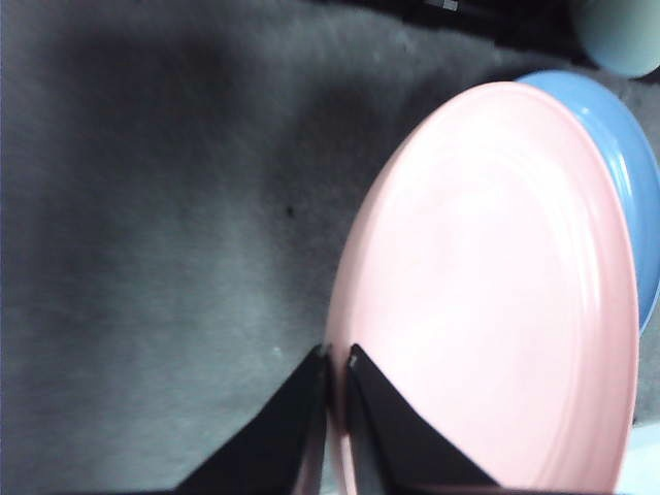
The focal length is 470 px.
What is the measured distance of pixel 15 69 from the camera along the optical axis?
0.632ft

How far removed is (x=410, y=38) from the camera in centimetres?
27.5

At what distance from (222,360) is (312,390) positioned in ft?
0.473

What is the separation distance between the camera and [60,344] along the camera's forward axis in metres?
0.199

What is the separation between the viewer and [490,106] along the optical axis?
0.594ft

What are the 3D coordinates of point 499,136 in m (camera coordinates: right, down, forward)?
(0.066, -0.046, 0.193)

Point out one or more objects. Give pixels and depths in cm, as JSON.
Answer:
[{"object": "pink plate", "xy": [496, 299], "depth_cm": 20.6}]

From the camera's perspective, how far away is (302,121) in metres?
0.246

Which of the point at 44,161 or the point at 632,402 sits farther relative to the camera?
the point at 632,402

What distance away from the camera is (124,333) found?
21.0 centimetres

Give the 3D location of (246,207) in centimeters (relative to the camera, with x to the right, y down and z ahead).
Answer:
(-4.5, -2.0, 23.3)

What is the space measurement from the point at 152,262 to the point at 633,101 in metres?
0.365

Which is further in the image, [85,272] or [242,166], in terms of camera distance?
[242,166]

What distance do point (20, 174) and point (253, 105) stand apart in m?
0.106

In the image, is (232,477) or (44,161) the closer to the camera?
(232,477)

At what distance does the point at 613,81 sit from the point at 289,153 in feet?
0.873

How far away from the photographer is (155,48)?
0.707ft

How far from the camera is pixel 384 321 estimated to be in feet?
0.542
